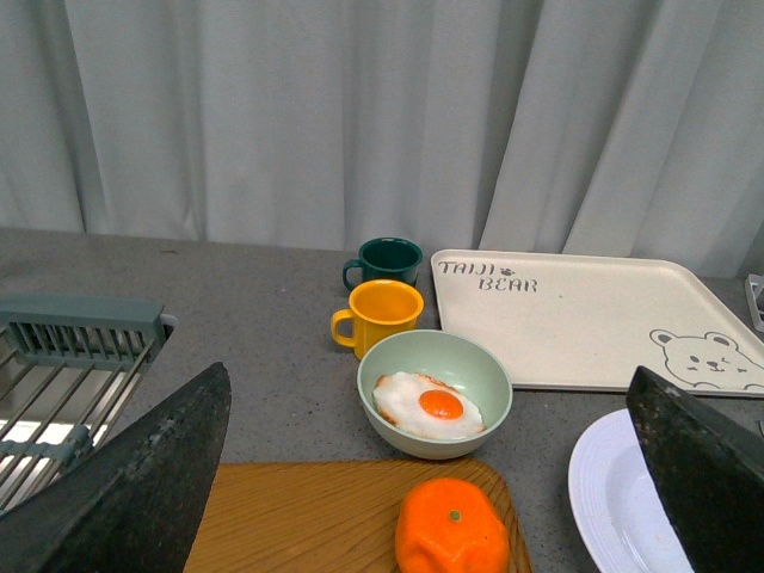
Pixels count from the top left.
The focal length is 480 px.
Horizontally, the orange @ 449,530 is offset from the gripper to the right.
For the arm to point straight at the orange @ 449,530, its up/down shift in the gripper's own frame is 201 mm down.
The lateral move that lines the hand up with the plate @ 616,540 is 155 mm to the right.
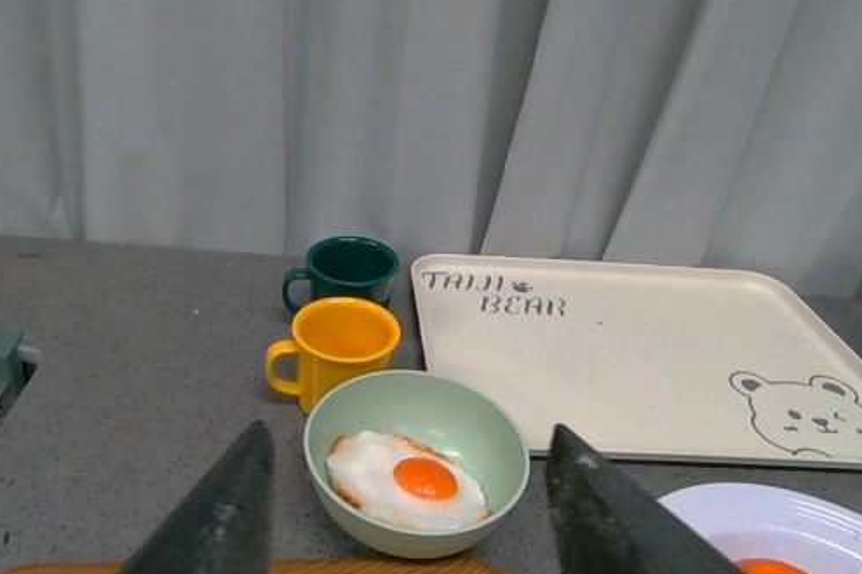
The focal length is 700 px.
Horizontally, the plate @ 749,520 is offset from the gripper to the right.
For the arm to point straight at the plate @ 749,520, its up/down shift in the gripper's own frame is 249 mm down.
